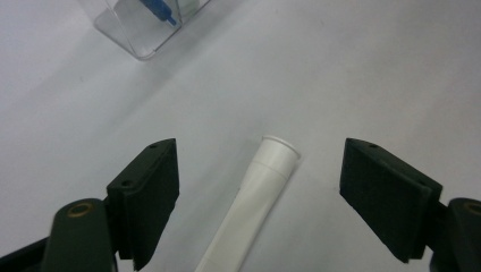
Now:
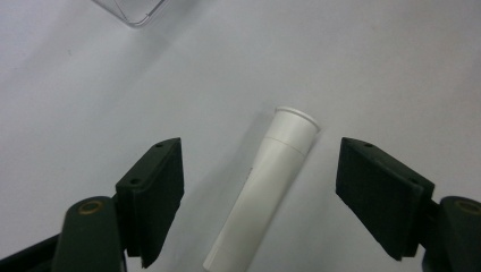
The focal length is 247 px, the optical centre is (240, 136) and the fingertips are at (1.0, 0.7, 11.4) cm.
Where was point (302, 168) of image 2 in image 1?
[284, 190]
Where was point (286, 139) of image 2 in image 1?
[270, 164]
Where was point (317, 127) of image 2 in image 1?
[297, 154]
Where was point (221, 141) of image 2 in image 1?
[213, 163]
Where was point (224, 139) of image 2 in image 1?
[215, 162]
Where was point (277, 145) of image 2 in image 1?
[262, 168]
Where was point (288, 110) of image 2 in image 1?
[273, 139]
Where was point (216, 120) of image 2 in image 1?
[208, 145]
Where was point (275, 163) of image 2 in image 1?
[260, 184]
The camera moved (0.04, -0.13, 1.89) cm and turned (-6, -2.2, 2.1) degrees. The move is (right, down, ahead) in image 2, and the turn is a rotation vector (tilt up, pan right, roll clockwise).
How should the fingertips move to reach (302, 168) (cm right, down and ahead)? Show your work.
Same point in image 1: (284, 190)
Lens distortion: small
Without the rotation = (284, 190) rotated by (6, 2.2, -2.1) degrees = (295, 162)
Parallax in x = 295 - 302 = -7 px, too small to triangulate
Estimated depth ≈ 14.3 cm
Right of the camera = (x - centre x) * depth / focal length = (302 - 240) * 14.3 / 247 = 3.6 cm
Down from the camera = (y - centre y) * depth / focal length = (168 - 136) * 14.3 / 247 = 1.9 cm
Offset = (right, down, depth) - fingertips = (3.6, 1.9, 14.3) - (1.0, 0.7, 11.4) = (2.6, 1.2, 2.9) cm
If I closed now, would that point be between the fingertips? no
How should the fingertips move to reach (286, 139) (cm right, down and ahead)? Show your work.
Same point in image 1: (270, 164)
Lens distortion: small
Without the rotation = (270, 164) rotated by (6, 2.2, -2.1) degrees = (280, 137)
Parallax in x = 280 - 286 = -6 px, too small to triangulate
Estimated depth ≈ 12.2 cm
Right of the camera = (x - centre x) * depth / focal length = (286 - 240) * 12.2 / 247 = 2.3 cm
Down from the camera = (y - centre y) * depth / focal length = (139 - 136) * 12.2 / 247 = 0.1 cm
Offset = (right, down, depth) - fingertips = (2.3, 0.1, 12.2) - (1.0, 0.7, 11.4) = (1.3, -0.6, 0.8) cm
If I closed now, would that point be between the fingertips? maybe
